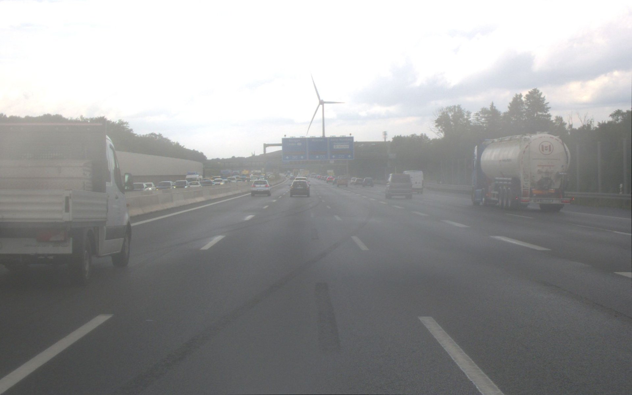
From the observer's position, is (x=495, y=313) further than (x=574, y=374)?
Yes

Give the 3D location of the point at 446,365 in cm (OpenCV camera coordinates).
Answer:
(110, 142, 937)

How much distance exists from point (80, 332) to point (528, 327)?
4597mm

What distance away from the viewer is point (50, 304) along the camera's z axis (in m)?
13.6

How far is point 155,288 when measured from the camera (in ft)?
51.3

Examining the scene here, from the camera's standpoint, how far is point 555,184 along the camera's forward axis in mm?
53095

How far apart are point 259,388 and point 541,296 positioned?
7.37 metres

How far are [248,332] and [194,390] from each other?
305 cm

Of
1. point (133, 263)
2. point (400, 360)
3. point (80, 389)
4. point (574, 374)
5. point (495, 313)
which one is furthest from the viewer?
point (133, 263)

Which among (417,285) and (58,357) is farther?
(417,285)

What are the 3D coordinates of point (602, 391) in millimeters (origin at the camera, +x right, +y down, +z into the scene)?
(2080, 1419, 8116)

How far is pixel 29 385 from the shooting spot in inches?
331

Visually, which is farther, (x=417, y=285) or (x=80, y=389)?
(x=417, y=285)

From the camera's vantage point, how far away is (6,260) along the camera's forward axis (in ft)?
42.8

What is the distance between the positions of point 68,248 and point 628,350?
704 centimetres

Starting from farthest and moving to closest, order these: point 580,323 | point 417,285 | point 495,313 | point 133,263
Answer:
point 133,263 → point 417,285 → point 495,313 → point 580,323

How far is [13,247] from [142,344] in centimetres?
283

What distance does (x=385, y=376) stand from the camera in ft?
28.7

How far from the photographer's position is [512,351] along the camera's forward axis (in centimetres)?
1012

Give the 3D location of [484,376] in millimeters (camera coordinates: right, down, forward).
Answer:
(1332, 1420, 8803)

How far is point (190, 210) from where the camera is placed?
52707 mm

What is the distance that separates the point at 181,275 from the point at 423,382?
384 inches

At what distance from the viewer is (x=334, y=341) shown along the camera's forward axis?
10710 millimetres
